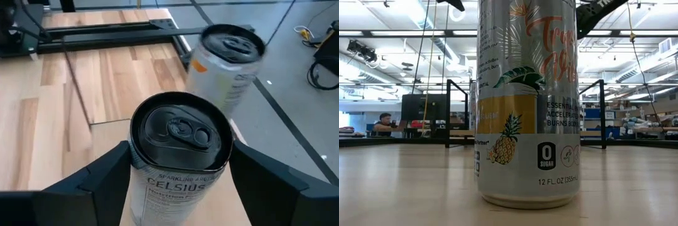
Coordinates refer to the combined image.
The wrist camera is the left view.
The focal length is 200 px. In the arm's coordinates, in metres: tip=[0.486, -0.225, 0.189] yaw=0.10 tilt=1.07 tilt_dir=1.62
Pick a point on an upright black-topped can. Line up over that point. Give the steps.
Upright black-topped can: at (180, 136)
Going straight down, the gripper lands at: (183, 149)
Error right in the image ≈ -0.003 m
Error up in the image ≈ 0.003 m
Image right, in the arm's axes = (cos(yaw), sin(yaw)) = (cos(0.10), sin(0.10)) = (0.995, 0.100)
Image up, in the arm's axes = (-sin(yaw), cos(yaw)) = (-0.100, 0.995)
Move = error right · image right + error up · image up = -0.003 · (0.995, 0.100) + 0.003 · (-0.100, 0.995) = (-0.003, 0.003) m
New position = tip + move = (0.486, -0.225) + (-0.003, 0.003) = (0.483, -0.222) m
Length of the move = √((-0.003)² + 0.003²) = 0.004 m
Lined up before the move (within 0.02 m)? 0.004 < 0.02, so yes
